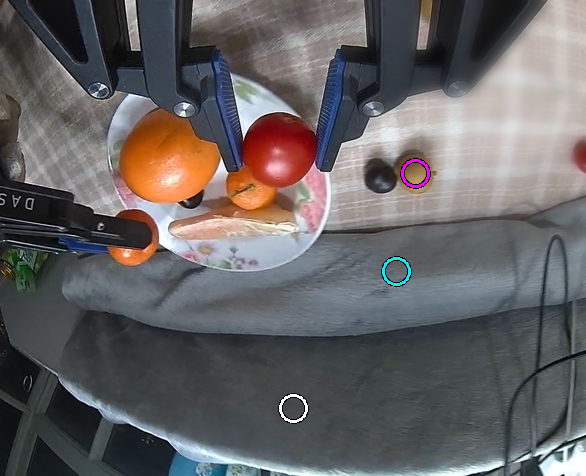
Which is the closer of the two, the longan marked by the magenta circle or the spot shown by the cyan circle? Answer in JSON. {"estimate": "longan marked by the magenta circle"}
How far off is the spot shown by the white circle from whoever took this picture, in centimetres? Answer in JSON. {"estimate_cm": 20.6}
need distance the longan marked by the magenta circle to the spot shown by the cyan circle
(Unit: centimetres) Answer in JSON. {"estimate_cm": 7.8}
